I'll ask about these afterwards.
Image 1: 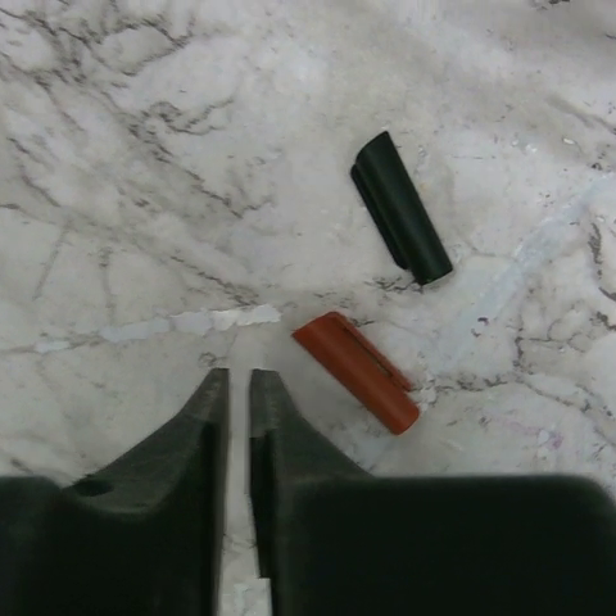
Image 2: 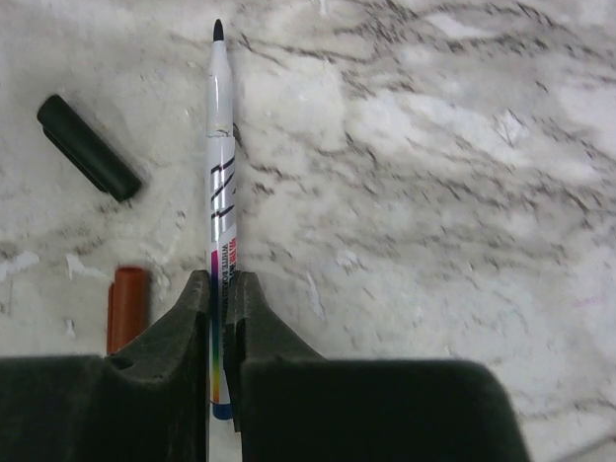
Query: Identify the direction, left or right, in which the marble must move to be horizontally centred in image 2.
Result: Left
